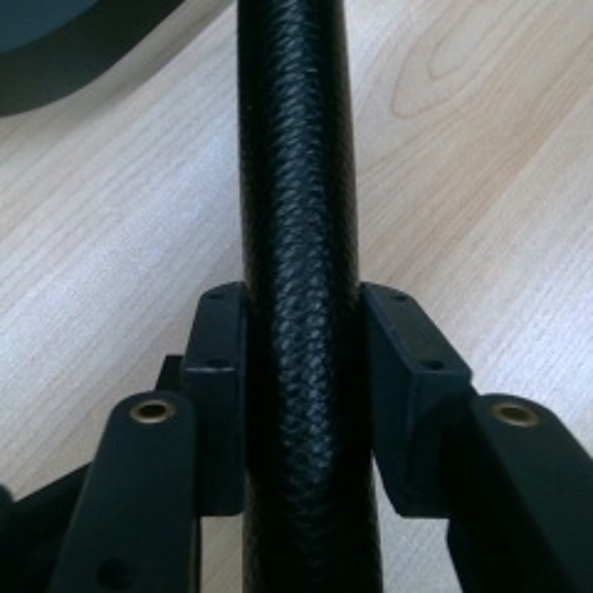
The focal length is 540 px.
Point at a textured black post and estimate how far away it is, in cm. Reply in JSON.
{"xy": [312, 552], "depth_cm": 8.5}
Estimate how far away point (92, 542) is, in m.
0.05
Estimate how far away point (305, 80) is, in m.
0.11
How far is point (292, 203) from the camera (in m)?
0.10
